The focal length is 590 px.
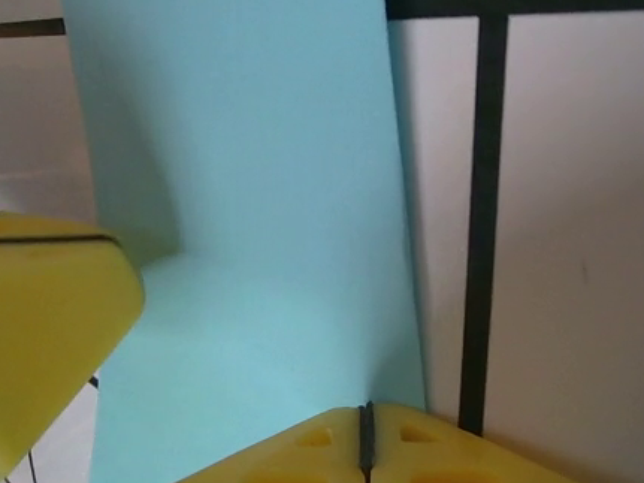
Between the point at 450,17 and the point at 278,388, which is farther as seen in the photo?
the point at 278,388

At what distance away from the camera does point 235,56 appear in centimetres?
9.9

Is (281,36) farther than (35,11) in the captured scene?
No

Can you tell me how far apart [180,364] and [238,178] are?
53mm

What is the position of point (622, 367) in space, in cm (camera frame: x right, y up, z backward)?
(3.4, -1.4, -6.6)

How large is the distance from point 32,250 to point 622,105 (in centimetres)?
9.8

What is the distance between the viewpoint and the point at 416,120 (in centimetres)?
7.7

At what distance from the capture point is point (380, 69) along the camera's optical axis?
78 mm

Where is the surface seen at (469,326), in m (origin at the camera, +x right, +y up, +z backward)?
(0.020, -0.012, -0.079)

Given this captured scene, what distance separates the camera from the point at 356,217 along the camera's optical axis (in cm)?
8.7

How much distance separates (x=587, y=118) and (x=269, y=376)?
7.5 cm

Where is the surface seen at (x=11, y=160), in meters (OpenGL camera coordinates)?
(-0.096, 0.025, -0.186)

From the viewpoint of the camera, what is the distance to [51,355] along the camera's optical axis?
0.334ft

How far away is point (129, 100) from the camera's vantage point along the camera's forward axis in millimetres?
127

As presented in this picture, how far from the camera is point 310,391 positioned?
10.5 cm

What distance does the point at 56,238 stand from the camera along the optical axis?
0.115 m

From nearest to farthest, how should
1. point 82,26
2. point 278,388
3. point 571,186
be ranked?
1. point 571,186
2. point 278,388
3. point 82,26

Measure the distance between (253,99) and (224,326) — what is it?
4.7cm

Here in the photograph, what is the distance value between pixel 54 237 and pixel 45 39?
0.062m

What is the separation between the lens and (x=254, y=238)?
106 millimetres

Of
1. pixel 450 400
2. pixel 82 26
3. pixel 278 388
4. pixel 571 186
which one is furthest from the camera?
pixel 82 26

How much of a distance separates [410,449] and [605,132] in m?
0.045

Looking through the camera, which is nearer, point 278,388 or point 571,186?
point 571,186
